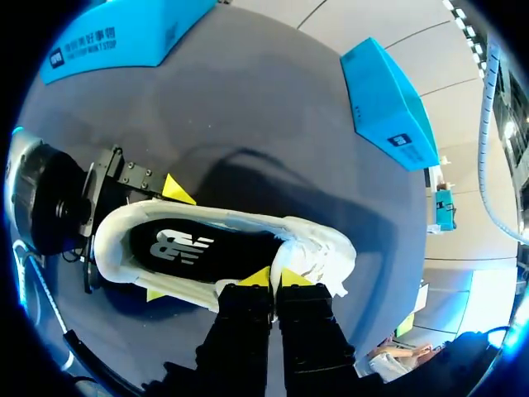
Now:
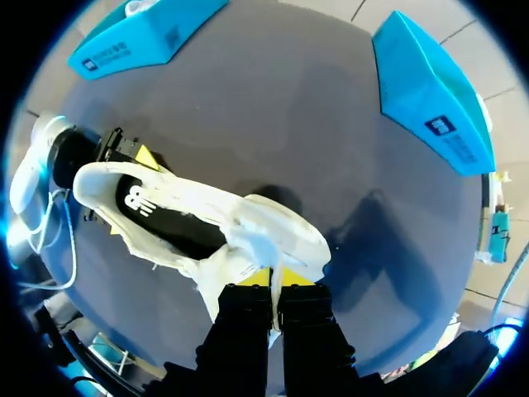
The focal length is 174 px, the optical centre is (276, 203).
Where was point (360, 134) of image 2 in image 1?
[345, 153]
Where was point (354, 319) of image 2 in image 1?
[360, 297]
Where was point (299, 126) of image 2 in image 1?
[306, 151]
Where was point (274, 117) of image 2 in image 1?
[286, 142]
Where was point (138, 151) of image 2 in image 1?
[164, 183]
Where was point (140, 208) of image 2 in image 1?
[179, 257]
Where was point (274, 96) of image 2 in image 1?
[283, 121]
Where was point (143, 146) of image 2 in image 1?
[169, 176]
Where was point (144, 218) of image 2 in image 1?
[189, 268]
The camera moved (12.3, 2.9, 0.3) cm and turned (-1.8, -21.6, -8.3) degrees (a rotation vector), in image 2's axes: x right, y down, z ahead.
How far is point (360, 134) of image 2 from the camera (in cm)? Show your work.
Match in image 1: (345, 153)
Lens distortion: too large to triangulate
Depth ≈ 23.6 cm
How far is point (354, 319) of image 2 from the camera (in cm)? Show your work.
Match in image 1: (360, 297)
Lens distortion: too large to triangulate
Depth ≈ 23.2 cm
